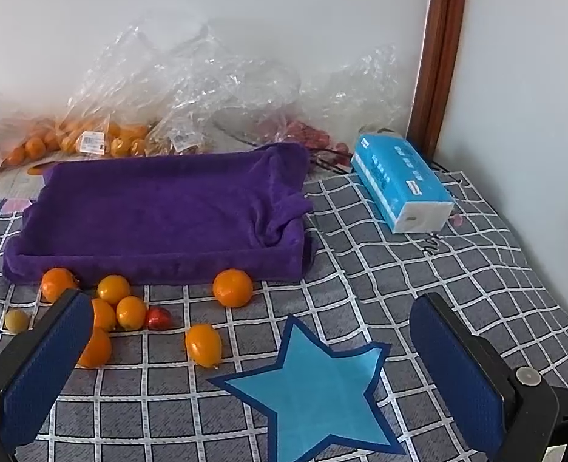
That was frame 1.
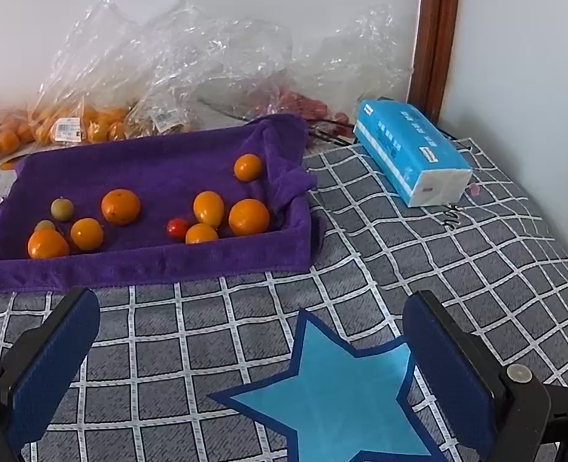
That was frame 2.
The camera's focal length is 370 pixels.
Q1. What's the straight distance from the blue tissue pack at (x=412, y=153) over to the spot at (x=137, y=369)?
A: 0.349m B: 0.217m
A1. A

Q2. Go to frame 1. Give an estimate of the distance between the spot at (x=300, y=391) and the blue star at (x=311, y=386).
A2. 0.010m.

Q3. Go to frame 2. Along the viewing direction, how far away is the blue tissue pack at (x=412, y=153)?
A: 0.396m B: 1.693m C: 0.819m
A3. A

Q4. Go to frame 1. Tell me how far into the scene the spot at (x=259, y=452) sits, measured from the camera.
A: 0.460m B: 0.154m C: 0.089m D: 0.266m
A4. D

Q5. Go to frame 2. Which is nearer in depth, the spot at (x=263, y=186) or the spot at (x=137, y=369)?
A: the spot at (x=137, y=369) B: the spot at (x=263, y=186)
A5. A

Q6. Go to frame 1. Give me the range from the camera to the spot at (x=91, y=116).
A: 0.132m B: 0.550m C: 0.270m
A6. B

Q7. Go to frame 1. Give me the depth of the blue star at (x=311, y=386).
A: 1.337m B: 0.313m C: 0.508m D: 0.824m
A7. B

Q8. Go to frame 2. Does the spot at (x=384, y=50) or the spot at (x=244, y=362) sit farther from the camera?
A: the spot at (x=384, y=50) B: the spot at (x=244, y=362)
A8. A

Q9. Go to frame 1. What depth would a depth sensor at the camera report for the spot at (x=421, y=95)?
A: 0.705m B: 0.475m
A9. A

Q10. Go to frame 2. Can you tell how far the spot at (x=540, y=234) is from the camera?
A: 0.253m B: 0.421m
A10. B

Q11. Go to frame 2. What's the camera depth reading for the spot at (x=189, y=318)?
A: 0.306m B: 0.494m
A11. A

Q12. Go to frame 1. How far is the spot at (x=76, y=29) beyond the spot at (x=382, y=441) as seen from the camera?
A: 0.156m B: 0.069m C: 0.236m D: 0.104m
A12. C

